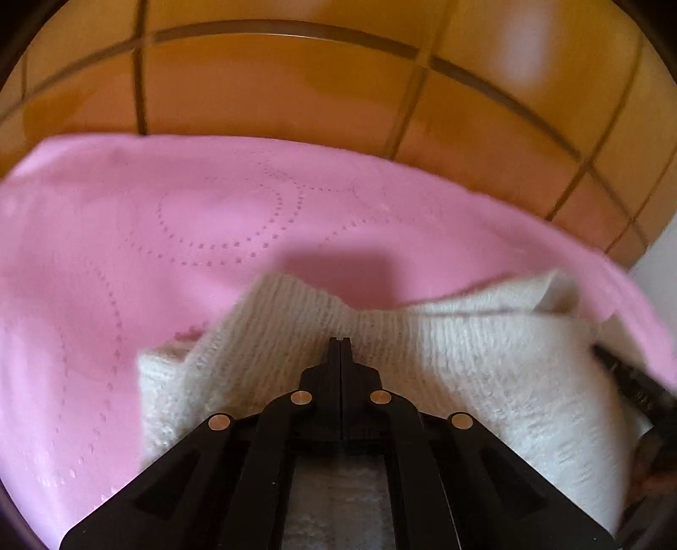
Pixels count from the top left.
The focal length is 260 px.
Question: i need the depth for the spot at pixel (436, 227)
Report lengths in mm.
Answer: The spot at pixel (436, 227) sits about 219 millimeters away.

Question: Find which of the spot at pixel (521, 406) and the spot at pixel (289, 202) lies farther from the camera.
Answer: That would be the spot at pixel (289, 202).

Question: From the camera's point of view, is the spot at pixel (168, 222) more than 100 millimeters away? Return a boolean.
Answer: True

